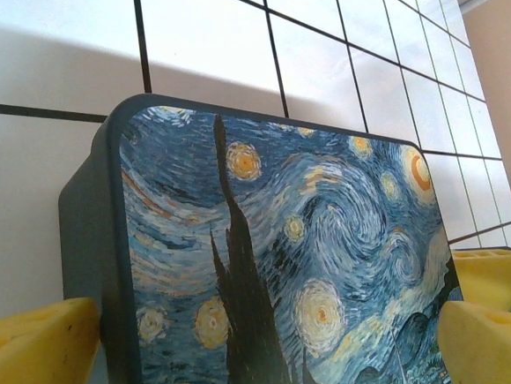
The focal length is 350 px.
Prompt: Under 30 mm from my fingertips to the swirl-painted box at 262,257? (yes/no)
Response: Yes.

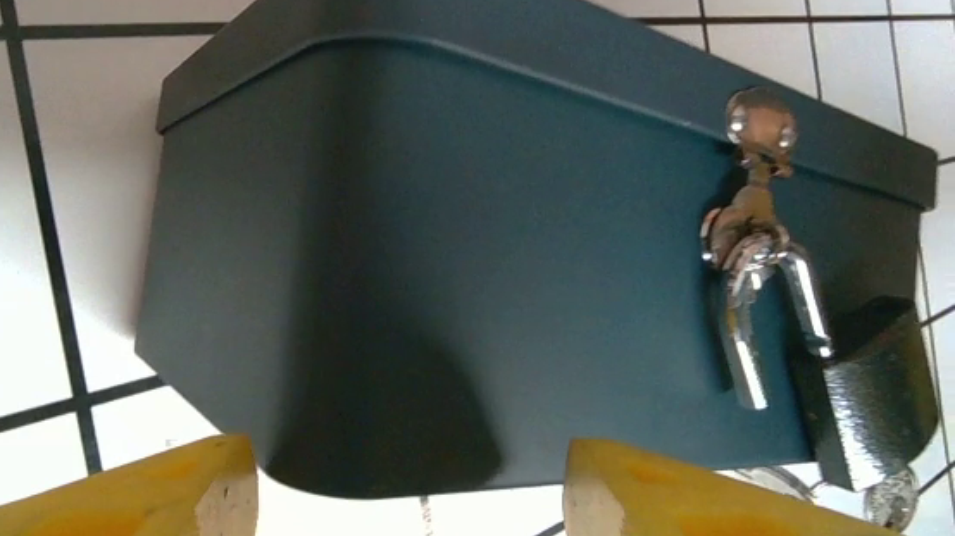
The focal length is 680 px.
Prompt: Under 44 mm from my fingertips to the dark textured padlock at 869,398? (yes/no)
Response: No.

